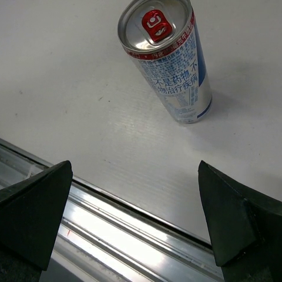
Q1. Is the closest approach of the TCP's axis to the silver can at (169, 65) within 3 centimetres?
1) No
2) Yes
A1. 1) No

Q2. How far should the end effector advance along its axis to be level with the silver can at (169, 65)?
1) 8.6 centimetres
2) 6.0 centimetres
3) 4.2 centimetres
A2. 2) 6.0 centimetres

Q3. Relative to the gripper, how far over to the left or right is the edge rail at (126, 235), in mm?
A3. 12 millimetres to the left

